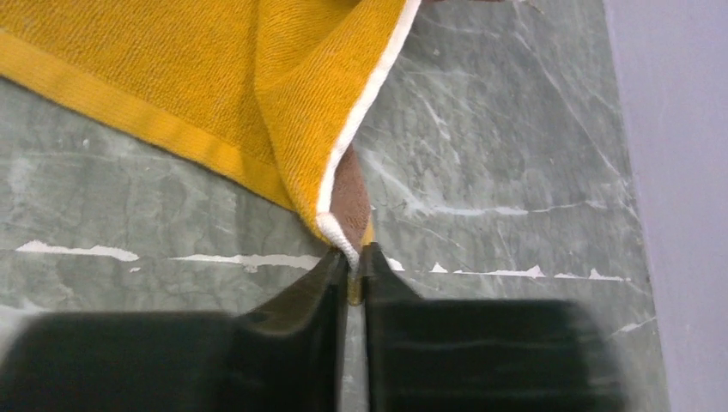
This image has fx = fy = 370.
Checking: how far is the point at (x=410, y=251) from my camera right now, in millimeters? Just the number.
189

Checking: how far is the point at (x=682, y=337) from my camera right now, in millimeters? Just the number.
306

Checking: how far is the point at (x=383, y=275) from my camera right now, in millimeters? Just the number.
103

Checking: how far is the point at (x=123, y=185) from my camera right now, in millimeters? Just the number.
128

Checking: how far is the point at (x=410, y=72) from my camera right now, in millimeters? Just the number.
215

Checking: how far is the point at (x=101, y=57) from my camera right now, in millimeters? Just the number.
130

